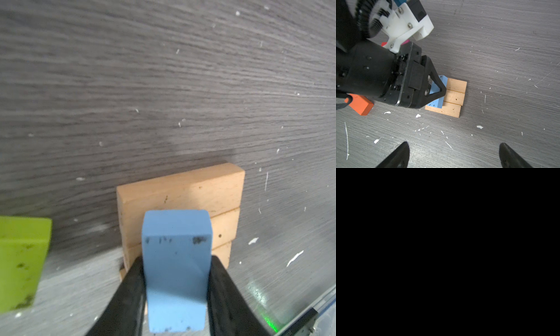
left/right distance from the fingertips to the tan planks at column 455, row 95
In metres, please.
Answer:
Right: 0.004 metres.
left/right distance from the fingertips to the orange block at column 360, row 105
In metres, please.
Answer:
Left: 0.212 metres.
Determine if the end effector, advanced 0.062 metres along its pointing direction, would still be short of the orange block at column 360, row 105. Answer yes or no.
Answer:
Yes.
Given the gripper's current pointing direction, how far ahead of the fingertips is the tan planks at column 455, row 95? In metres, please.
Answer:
0.122 metres.
